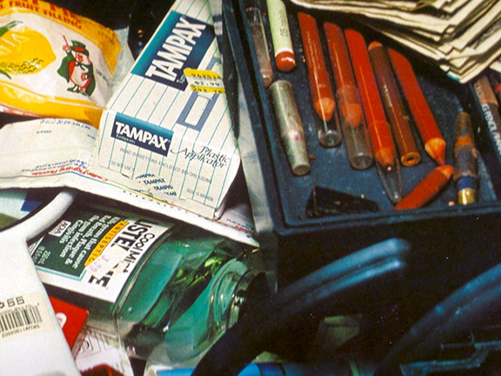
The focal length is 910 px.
The width of the cosmetic pencil at x=375, y=115 is 0.4 inches.
Measured from the camera, the cosmetic pencil at x=375, y=115 is 18.1 inches away.
